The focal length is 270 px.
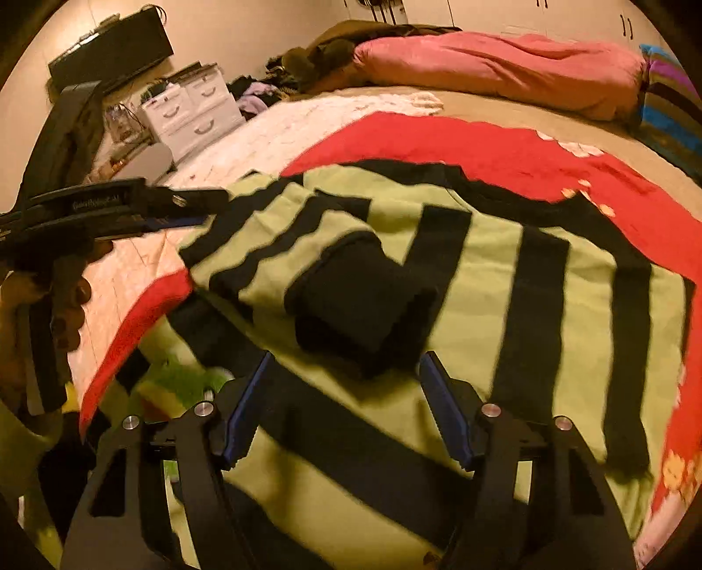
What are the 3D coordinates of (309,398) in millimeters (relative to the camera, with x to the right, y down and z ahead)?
(-23, 65, 149)

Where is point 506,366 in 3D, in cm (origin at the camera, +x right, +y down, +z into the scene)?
(8.9, 4.4, 12.9)

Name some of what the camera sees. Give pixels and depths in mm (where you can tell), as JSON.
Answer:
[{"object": "red blanket", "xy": [438, 145], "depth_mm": 300}, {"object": "pale wall", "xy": [246, 31]}, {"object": "bed", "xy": [306, 114], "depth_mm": 586}, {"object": "green-and-black striped sweater", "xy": [482, 272], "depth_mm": 174}, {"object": "pink pillow", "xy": [504, 73]}]

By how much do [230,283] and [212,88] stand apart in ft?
5.486

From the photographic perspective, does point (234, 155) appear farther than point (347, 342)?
Yes

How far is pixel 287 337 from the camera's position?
17.2 centimetres

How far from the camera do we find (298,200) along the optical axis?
217 millimetres

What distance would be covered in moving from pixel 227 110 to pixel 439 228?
5.536 feet

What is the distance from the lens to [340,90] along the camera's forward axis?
2.477ft

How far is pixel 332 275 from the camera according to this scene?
5.72 inches

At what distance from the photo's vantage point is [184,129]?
1.088 metres

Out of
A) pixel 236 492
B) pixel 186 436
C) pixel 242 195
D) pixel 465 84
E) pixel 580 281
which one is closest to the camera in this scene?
pixel 186 436

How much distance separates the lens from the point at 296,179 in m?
0.305

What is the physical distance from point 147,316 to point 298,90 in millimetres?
1055

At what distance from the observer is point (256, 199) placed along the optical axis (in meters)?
0.234

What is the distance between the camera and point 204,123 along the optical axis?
1171 millimetres

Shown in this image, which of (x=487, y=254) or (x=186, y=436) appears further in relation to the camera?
(x=487, y=254)

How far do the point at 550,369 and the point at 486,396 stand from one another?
4.6 centimetres
